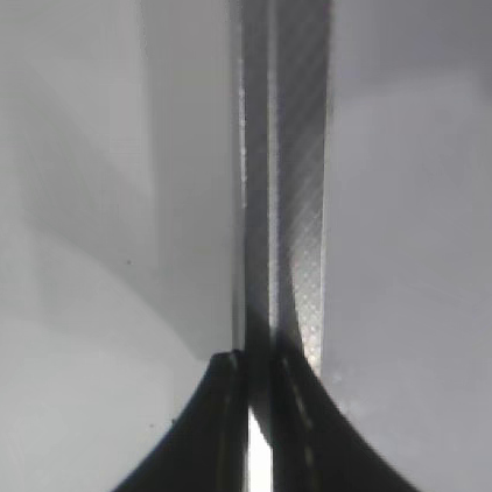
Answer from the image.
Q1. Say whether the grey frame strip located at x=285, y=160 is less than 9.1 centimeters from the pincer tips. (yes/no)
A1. yes

